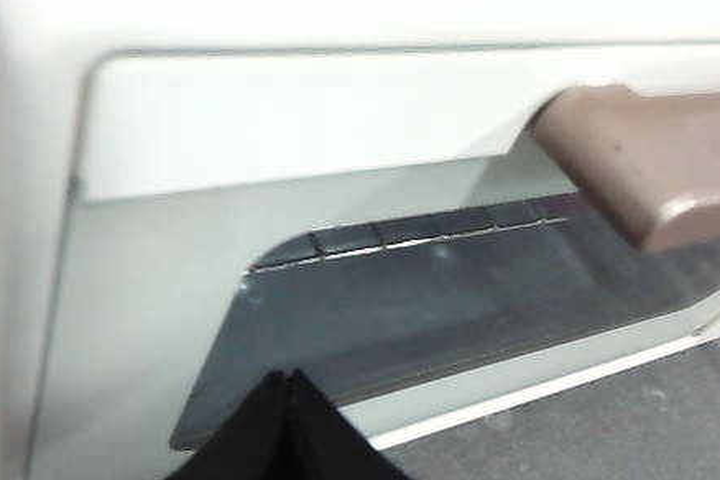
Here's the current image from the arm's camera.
Q1. Robot: what's my move to the cream oven in my own frame, on all axes? No need to be exact.
A1. Left: 8 mm, then up: 53 mm, then back: 10 mm

